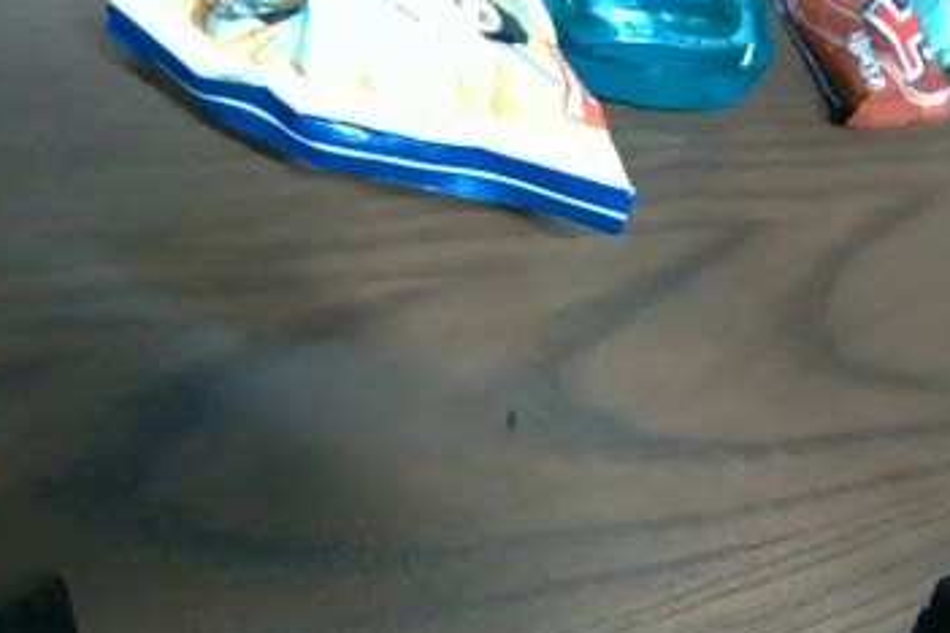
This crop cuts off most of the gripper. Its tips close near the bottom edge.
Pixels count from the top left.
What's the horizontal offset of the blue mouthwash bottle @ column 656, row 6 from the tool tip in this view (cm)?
Roughly 5.1 cm right for the blue mouthwash bottle @ column 656, row 6.
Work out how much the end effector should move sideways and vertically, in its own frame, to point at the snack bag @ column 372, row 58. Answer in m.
To line the gripper up with the snack bag @ column 372, row 58 in its own frame, it should move 0.026 m left and 0.037 m up.
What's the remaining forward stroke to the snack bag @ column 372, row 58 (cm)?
Approximately 13.4 cm.
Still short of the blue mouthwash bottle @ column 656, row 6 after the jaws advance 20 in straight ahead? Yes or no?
no
